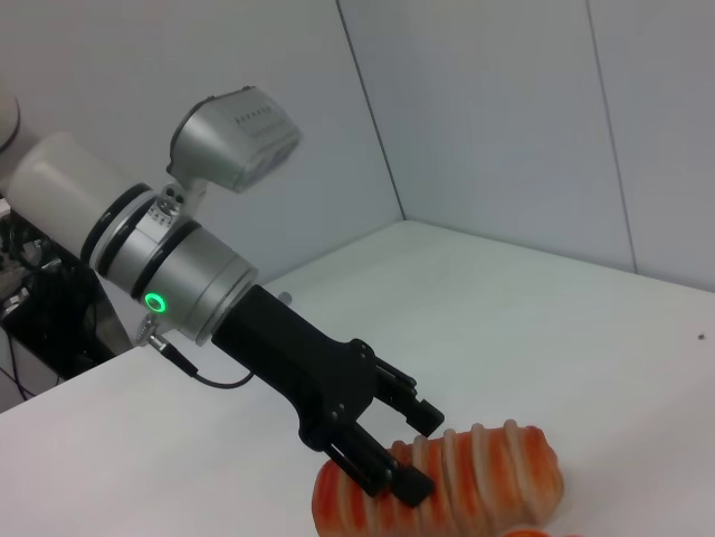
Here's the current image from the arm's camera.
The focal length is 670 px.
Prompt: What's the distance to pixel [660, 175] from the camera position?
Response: About 531 millimeters.

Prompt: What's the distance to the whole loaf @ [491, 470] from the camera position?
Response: About 375 millimeters.

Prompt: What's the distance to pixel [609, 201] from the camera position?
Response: About 593 millimeters.

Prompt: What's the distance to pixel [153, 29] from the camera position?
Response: About 767 millimeters.

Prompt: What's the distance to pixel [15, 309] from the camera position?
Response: About 1717 millimeters.

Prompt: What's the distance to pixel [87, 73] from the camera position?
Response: About 751 millimeters.

